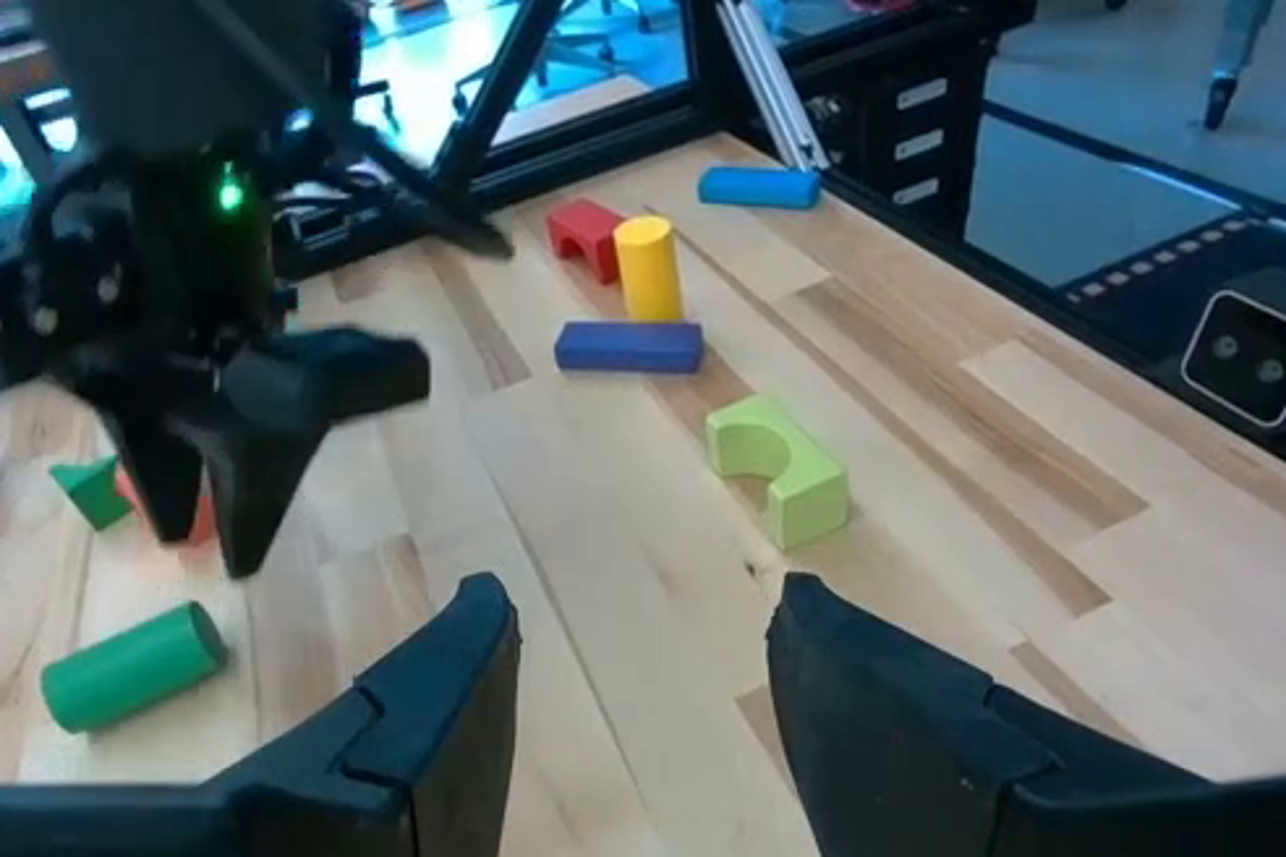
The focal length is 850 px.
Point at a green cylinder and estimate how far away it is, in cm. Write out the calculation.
Position in the image: (155, 659)
Opposite edges: (118, 635), (149, 704)
Apparent size = √((149 − 118)² + (704 − 635)²) = 76 px
Physical size ≈ 3.0 cm
Depth = focal length × physical size ÷ apparent size = 850 × 3.0 ÷ 76 = 33.6 cm
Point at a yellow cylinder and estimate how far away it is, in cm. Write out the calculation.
Position in the image: (644, 239)
Opposite edges: (641, 217), (654, 320)
Apparent size = √((654 − 641)² + (320 − 217)²) = 104 px
Physical size ≈ 5.4 cm
Depth = focal length × physical size ÷ apparent size = 850 × 5.4 ÷ 104 = 44.1 cm
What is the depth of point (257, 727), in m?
0.324
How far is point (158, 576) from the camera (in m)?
0.401
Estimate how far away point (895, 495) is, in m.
0.344
